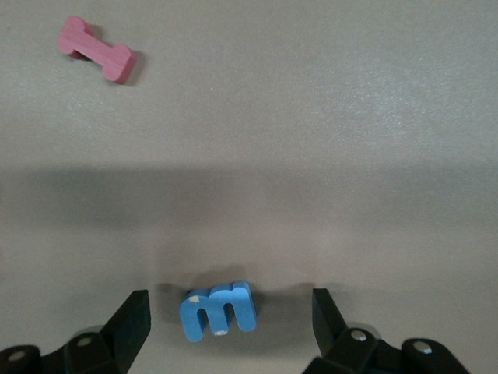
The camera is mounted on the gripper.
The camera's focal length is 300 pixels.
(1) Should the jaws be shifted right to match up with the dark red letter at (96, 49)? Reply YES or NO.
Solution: NO
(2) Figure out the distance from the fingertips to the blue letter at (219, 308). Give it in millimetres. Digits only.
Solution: 17
